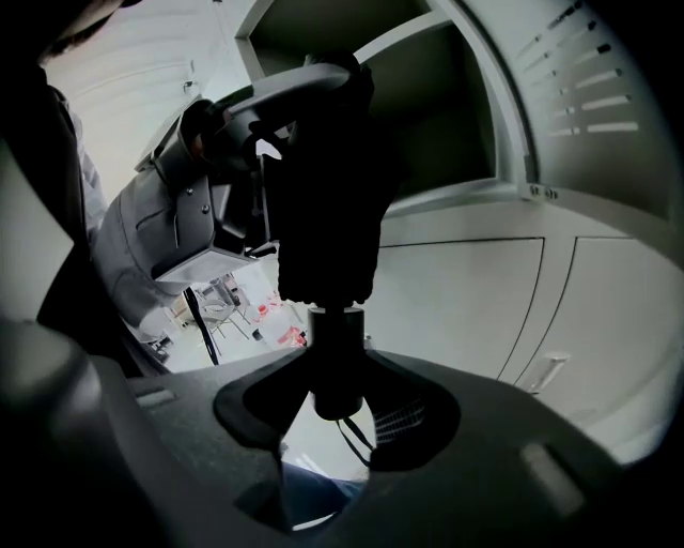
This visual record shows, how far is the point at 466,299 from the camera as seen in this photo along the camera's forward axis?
13.8cm

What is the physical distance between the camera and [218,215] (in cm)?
7.8

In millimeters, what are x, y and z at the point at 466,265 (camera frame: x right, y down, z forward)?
(115, -5, 125)

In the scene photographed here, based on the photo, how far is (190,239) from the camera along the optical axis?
7.4 cm

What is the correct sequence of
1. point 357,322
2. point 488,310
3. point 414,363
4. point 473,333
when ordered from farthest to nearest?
point 473,333 → point 488,310 → point 357,322 → point 414,363

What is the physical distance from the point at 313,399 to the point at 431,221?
0.560 ft

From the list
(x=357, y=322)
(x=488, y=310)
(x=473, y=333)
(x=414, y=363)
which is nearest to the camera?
(x=414, y=363)

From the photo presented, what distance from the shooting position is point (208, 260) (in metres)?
0.085

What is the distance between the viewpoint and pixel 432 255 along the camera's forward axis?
0.144m

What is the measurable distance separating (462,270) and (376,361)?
0.118 m

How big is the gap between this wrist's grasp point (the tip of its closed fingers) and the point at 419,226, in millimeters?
130

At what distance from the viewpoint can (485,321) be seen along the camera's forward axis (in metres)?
0.131

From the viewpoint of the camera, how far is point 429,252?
14.5 cm

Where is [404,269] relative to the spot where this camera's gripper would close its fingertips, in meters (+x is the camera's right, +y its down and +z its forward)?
(0.078, -0.056, 0.066)

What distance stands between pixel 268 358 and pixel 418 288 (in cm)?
16.1

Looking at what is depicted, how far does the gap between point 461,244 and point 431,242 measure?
1.09 inches

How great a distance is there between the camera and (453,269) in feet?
0.443

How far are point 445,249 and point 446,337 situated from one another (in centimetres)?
11.7

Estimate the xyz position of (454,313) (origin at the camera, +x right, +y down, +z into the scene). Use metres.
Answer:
(0.126, 0.045, 0.153)

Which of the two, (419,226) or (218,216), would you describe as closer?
(218,216)

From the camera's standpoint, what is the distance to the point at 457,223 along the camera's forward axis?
116 millimetres

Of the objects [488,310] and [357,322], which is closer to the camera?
[357,322]

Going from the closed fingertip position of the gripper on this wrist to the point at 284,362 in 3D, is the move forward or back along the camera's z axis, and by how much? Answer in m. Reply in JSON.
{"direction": "back", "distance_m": 0.034}

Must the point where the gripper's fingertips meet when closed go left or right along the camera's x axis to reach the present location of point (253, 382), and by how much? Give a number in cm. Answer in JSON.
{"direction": "left", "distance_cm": 2.6}

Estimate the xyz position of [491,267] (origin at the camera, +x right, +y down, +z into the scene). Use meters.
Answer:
(0.131, -0.004, 0.110)

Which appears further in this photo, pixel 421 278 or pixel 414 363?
pixel 421 278

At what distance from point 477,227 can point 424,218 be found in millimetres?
46
